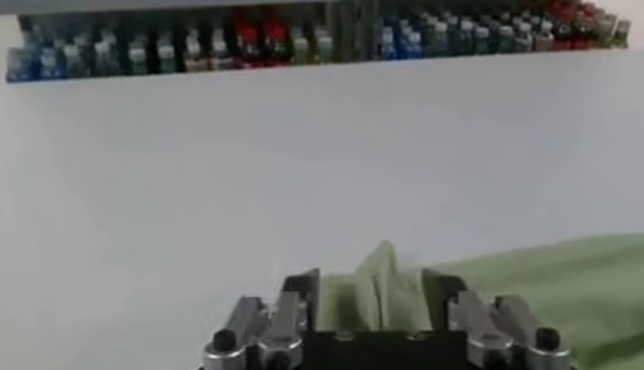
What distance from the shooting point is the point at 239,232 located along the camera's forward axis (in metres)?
0.324

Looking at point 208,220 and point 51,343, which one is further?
point 208,220

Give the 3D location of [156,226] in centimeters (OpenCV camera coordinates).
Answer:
(-10.9, 2.7, 32.9)

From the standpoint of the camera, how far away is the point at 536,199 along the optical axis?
0.353 m

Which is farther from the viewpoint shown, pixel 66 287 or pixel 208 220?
pixel 208 220

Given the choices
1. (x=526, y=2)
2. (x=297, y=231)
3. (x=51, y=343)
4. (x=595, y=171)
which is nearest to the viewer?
(x=51, y=343)

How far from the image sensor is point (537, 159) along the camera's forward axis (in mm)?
400

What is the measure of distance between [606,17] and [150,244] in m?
1.712

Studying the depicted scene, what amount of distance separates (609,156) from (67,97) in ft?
1.654

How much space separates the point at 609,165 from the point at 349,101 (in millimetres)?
238

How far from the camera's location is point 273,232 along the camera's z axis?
12.76 inches

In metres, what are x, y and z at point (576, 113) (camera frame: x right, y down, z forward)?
(0.252, -0.071, 0.472)

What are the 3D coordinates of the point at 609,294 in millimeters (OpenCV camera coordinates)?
(158, 60, 264)

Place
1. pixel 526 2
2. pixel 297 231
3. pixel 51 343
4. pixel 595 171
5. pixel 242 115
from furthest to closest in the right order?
pixel 526 2
pixel 242 115
pixel 595 171
pixel 297 231
pixel 51 343

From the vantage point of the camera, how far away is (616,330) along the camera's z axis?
24.8 cm

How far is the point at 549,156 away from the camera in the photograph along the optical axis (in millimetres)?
403

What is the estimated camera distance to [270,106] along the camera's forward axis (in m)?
0.477

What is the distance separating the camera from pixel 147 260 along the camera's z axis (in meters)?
0.303

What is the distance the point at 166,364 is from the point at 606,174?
0.346 metres

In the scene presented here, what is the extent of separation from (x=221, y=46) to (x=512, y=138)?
1052mm

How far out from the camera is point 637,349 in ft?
0.794

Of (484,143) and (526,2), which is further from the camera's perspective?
(526,2)

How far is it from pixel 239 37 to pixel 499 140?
41.93 inches
